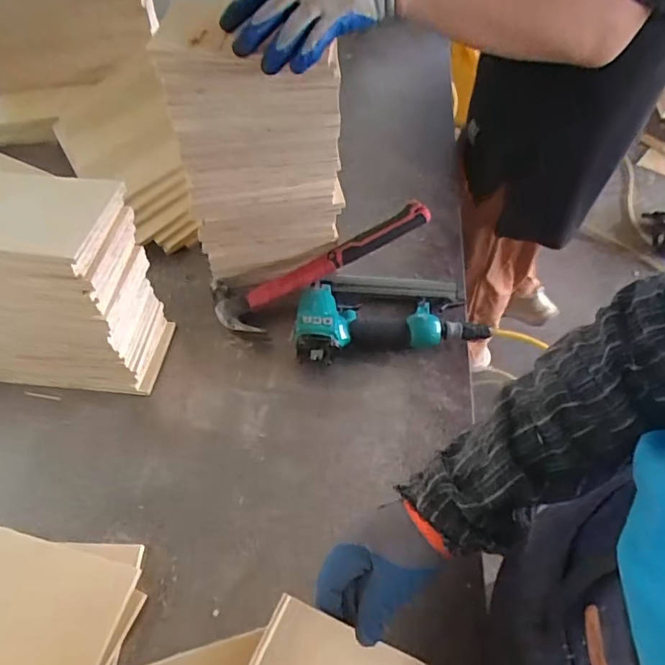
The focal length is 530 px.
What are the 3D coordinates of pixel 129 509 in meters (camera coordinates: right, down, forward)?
(-0.233, 0.203, 0.607)

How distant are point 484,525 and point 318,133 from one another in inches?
17.97

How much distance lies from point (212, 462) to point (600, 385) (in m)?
0.43

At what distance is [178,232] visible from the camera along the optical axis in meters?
0.83

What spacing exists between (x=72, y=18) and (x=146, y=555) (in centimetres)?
102.8

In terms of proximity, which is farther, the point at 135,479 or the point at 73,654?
the point at 135,479

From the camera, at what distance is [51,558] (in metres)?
0.55

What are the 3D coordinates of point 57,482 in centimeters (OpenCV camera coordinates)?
(-33.3, 18.2, 63.8)

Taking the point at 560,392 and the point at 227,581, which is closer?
the point at 560,392

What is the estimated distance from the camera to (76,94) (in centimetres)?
99.1

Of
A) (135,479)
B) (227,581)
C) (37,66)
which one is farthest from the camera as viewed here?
(37,66)

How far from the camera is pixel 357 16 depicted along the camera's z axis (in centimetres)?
51.8

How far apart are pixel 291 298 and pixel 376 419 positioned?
254 mm

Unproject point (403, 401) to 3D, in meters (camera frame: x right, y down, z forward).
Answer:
(0.092, 0.089, 0.687)

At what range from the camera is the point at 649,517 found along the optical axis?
337 mm

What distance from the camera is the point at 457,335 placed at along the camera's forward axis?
722 mm

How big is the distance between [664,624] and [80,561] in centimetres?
52.0

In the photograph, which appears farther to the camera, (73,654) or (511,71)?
(511,71)

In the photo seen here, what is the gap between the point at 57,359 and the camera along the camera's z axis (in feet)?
2.15

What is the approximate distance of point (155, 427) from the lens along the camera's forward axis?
0.67m

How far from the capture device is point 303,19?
1.700 feet

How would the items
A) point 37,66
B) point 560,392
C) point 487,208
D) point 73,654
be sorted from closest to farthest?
point 560,392 < point 73,654 < point 487,208 < point 37,66

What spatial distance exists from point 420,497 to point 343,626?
4.84 inches
